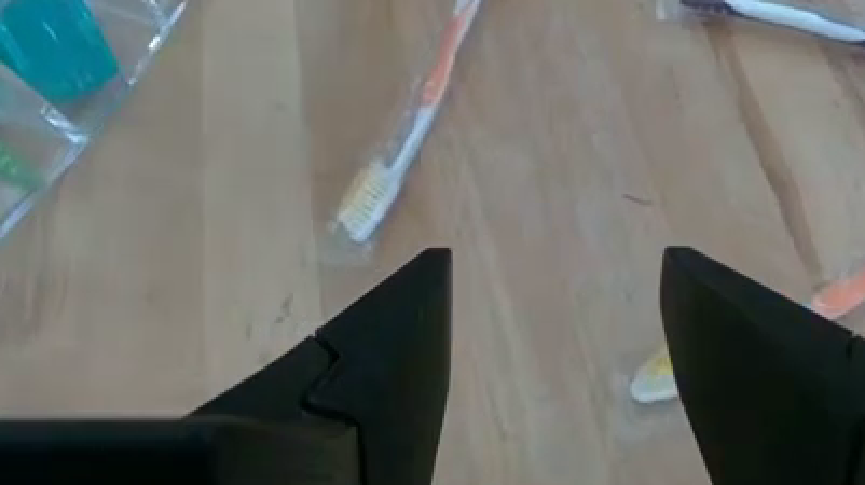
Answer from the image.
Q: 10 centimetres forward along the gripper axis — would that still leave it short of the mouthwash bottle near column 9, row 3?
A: Yep.
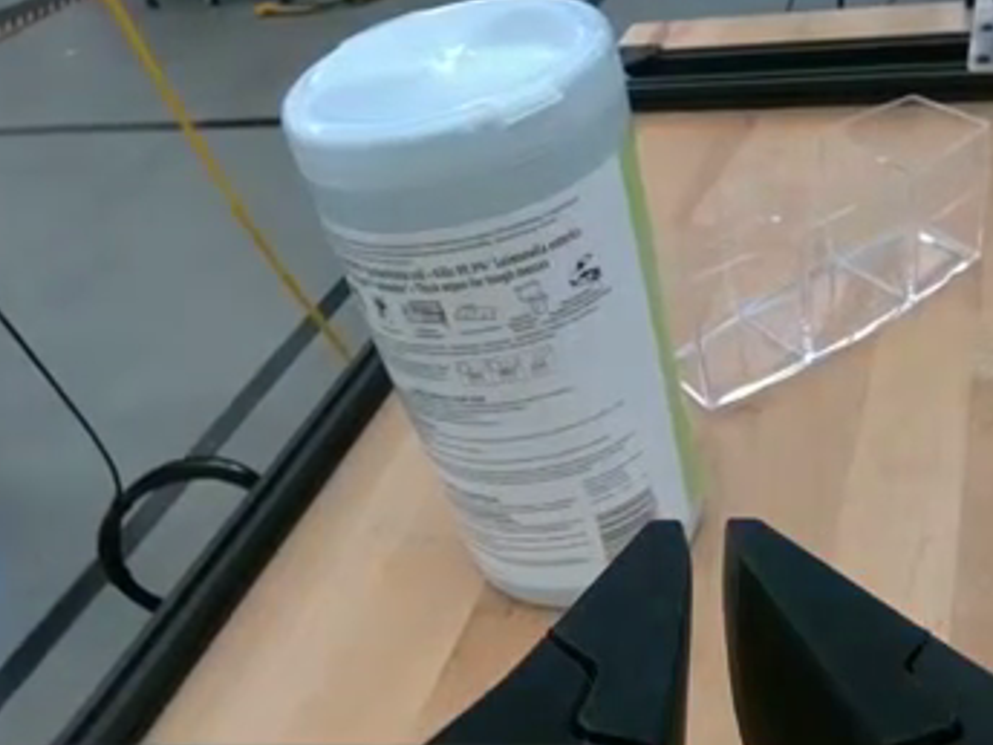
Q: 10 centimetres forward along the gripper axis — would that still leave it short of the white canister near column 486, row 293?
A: Yep.
